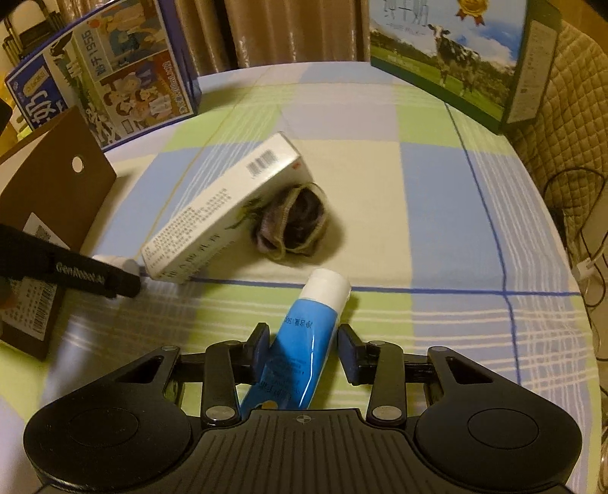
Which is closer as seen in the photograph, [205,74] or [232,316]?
[232,316]

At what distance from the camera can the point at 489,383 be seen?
6.1cm

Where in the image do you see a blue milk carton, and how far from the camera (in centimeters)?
(106, 76), 25.6 centimeters

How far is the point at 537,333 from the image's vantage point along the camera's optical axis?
149mm

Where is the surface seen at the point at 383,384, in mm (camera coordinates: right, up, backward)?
(22, -33, -71)

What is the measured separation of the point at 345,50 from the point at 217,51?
63.7cm

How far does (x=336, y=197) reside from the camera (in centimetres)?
23.5

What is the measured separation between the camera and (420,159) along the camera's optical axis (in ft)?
0.834

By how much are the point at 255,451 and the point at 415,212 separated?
0.214 m

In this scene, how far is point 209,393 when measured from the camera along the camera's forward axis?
6.5 centimetres

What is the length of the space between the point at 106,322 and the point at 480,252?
30.7 centimetres

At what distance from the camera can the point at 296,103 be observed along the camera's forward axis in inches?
13.42

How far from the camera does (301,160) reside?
0.166 m

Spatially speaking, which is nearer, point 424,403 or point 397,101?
point 424,403

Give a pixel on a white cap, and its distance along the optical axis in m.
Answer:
(325, 287), 0.144 m

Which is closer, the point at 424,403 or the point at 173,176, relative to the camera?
the point at 424,403

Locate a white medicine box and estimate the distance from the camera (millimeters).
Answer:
(224, 212), 166 millimeters

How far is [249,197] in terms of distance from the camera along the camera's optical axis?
166 mm

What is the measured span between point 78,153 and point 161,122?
0.522 feet

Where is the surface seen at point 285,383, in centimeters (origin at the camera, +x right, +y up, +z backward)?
(-0.8, -5.5, -12.1)
